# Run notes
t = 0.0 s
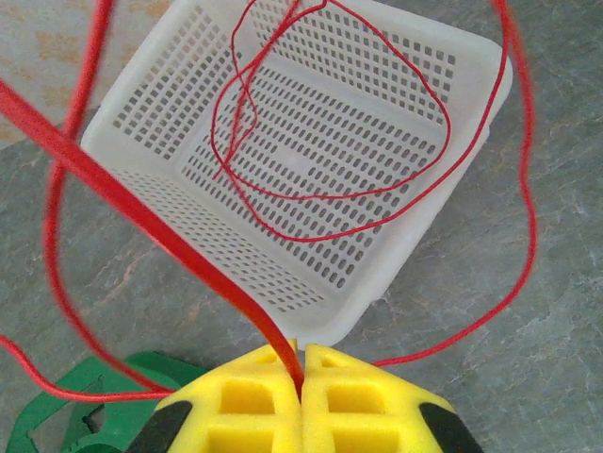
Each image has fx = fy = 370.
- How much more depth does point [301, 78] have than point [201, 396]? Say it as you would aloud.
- fifteen inches
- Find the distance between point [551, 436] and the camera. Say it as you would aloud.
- eleven inches
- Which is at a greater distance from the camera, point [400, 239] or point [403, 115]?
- point [403, 115]
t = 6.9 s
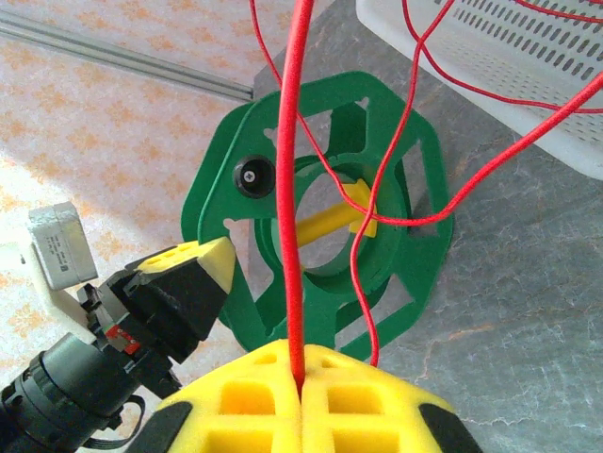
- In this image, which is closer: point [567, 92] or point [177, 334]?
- point [177, 334]
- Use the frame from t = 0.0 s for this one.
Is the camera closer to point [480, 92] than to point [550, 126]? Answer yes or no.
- yes
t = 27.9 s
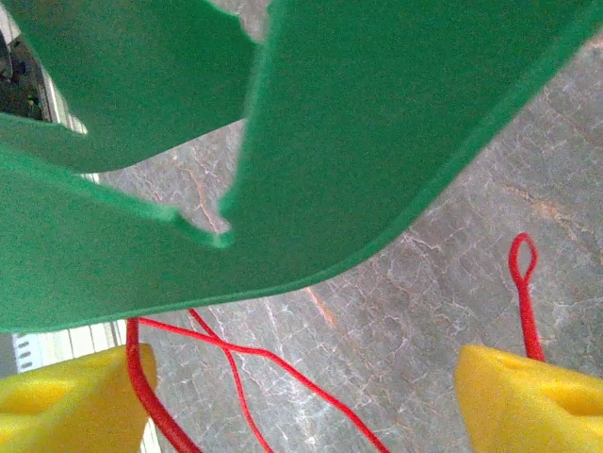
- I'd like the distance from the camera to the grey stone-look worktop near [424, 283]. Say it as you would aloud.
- ten inches
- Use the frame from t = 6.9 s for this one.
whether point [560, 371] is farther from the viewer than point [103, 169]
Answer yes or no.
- no
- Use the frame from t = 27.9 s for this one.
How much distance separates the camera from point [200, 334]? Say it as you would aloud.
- twelve inches
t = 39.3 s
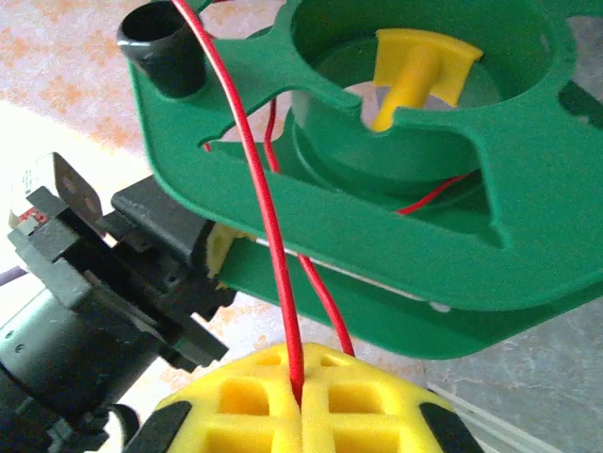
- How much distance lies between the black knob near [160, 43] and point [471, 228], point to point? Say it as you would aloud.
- six inches
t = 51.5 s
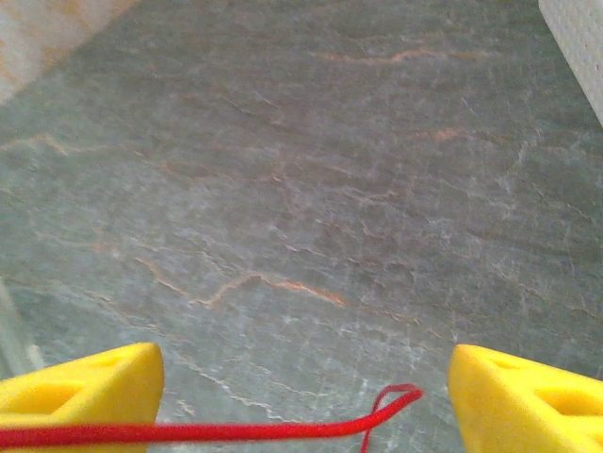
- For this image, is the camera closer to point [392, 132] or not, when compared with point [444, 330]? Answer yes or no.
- no
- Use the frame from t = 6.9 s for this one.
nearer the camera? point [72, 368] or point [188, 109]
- point [72, 368]
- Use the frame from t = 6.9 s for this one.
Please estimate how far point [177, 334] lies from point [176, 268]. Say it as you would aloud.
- two inches
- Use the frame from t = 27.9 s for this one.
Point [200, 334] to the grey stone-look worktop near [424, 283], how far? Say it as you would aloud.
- eight inches
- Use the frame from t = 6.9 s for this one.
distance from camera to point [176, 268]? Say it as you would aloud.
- nine inches
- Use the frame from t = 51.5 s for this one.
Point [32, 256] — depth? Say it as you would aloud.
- fourteen inches
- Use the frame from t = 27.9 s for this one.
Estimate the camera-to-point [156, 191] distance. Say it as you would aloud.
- fourteen inches
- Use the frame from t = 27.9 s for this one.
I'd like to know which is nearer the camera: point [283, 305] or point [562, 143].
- point [562, 143]
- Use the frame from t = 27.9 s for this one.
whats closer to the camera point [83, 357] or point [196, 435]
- point [83, 357]
